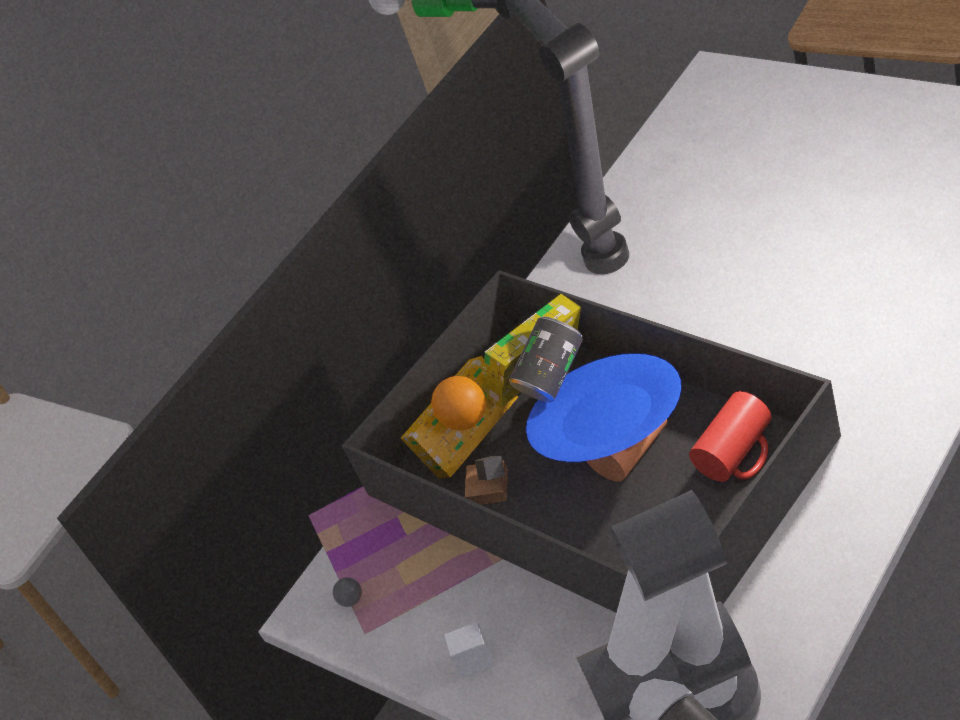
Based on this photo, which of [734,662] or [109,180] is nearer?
[734,662]

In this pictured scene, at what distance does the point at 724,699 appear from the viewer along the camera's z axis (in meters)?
1.92

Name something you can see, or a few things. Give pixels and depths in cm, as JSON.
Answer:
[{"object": "can", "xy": [546, 359], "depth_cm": 225.1}, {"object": "plate", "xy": [604, 408], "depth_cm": 225.8}]

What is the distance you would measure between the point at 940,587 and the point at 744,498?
1171 millimetres

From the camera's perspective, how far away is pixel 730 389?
89.92 inches

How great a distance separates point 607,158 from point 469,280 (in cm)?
125.6

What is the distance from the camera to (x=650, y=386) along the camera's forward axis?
2251 mm

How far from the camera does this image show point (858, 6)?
360.6 cm

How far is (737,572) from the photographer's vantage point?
2068 mm

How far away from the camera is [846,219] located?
2501 millimetres

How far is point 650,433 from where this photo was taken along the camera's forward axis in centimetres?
214.0

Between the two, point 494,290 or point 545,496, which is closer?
point 545,496

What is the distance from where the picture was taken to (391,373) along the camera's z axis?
295.3cm

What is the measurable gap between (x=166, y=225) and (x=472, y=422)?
2547mm

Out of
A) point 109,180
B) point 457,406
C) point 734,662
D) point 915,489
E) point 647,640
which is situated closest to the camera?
point 647,640

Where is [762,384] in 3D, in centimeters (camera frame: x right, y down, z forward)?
(40.8, 3.5, 222.1)

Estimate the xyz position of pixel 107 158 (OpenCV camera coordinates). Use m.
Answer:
(-1.198, -0.648, 4.947)

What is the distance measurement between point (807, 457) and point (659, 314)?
1.418ft
